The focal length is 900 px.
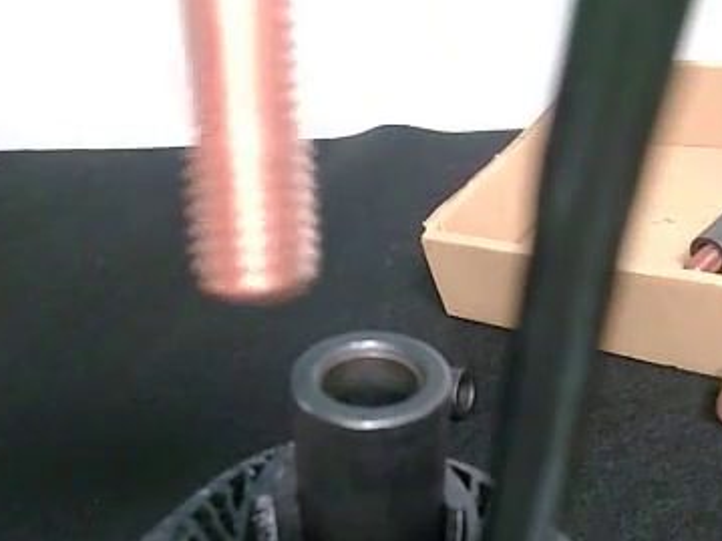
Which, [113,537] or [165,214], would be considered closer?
[113,537]

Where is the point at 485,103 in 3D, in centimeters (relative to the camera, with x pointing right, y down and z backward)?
(6.8, -9.1, -50.0)

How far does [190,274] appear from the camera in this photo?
50.3cm

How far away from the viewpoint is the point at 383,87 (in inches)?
20.51

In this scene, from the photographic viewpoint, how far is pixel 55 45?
617 mm

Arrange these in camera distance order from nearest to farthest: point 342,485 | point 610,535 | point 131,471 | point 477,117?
1. point 342,485
2. point 610,535
3. point 131,471
4. point 477,117

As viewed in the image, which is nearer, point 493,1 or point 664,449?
point 664,449

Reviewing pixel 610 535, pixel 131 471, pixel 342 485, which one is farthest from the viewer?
pixel 131 471

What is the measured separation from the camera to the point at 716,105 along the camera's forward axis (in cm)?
38.0

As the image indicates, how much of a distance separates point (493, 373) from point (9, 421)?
0.781 feet

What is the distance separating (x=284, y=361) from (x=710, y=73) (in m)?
0.218

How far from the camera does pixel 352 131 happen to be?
1.817 feet

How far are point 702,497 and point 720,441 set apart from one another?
0.081ft

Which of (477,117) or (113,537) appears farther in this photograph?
(477,117)

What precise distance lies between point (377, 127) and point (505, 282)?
243 mm

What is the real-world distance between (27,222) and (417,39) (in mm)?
298

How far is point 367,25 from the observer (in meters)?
0.503

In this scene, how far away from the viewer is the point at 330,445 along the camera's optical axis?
107mm

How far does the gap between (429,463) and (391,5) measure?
0.412 metres

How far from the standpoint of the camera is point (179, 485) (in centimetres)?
34.9

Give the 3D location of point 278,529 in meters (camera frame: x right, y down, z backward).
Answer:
(-0.011, 0.034, -0.118)

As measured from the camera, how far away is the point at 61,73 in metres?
0.629

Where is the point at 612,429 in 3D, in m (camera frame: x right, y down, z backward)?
(0.087, 0.055, -0.305)
